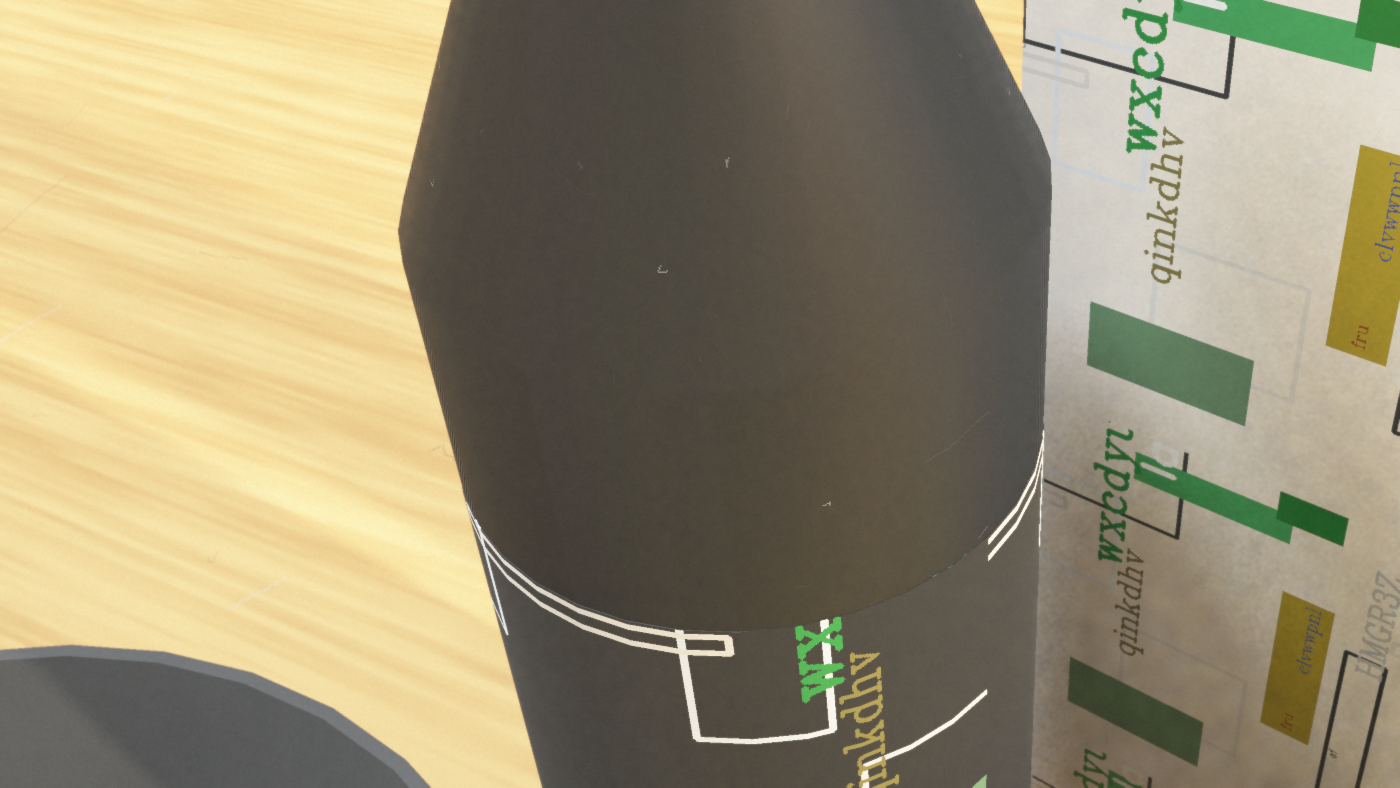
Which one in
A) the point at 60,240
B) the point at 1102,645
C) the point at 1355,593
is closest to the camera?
the point at 1355,593

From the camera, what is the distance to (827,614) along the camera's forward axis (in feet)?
0.63

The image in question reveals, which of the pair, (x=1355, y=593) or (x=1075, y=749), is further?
(x=1075, y=749)

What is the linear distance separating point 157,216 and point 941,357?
0.43 metres

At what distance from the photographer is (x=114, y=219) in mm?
555

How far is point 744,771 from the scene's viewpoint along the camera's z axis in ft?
0.69

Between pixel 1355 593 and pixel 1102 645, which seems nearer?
pixel 1355 593

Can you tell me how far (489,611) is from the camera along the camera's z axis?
405mm

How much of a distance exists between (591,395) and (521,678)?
67mm

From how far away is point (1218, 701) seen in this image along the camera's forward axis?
0.918 feet

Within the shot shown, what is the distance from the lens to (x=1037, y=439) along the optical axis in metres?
0.21

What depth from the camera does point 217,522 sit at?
0.44 metres

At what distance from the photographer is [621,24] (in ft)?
0.53

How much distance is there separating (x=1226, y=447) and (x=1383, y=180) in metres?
0.05

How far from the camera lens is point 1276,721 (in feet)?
0.90

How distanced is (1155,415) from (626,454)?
0.11 metres

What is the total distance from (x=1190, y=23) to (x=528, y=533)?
103mm

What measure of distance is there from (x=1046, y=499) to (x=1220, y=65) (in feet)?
0.29

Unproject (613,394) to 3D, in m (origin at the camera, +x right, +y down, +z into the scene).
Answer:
(-0.009, 0.000, 0.172)

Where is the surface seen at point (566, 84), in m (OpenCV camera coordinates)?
(-0.013, -0.030, 0.164)

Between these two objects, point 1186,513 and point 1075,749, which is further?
point 1075,749

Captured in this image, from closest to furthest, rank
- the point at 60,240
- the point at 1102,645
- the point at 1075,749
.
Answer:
1. the point at 1102,645
2. the point at 1075,749
3. the point at 60,240

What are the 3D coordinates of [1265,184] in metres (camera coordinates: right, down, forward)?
(0.072, -0.027, 0.217)
